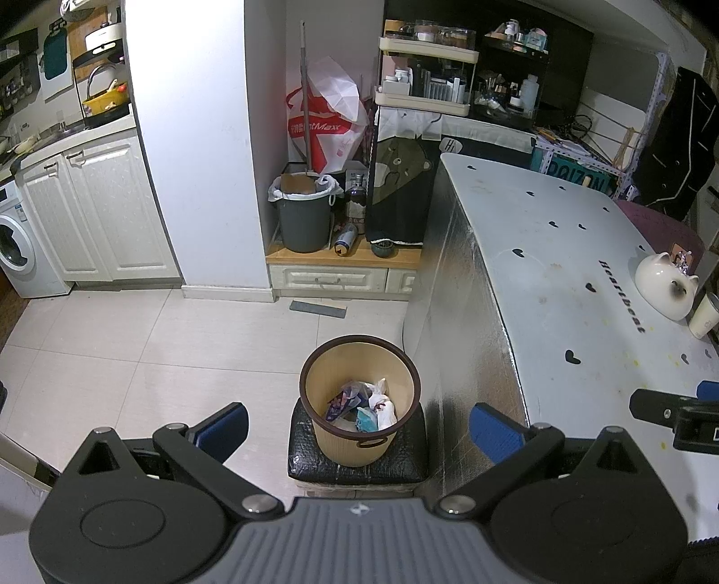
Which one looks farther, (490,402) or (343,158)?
(343,158)

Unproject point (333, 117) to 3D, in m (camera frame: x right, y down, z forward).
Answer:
(-0.099, -0.799, 1.092)

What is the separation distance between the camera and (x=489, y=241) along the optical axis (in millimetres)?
624

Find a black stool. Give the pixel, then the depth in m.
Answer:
(408, 458), 0.836 m

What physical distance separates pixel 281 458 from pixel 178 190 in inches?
41.05

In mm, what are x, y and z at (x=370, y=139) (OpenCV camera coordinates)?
(38, -688, 1092)

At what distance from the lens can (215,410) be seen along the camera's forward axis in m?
1.137

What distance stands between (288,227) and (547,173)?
102.4 cm

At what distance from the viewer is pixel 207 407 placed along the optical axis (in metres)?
1.141

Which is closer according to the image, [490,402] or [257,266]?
[490,402]

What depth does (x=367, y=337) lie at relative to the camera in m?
0.752

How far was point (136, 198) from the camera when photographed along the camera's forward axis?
1.075 metres

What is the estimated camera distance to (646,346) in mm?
474

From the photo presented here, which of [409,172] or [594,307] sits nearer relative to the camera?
[594,307]

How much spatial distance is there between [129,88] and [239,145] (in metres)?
0.501

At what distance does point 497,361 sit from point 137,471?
0.500 metres

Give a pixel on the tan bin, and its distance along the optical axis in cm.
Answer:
[359,400], 82.5 cm

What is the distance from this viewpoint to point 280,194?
113.2 cm

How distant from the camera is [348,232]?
4.410 ft
